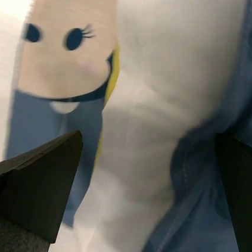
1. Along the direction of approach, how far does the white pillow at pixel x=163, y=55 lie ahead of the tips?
0.010 metres.
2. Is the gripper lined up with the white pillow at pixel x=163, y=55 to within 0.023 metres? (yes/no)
No.
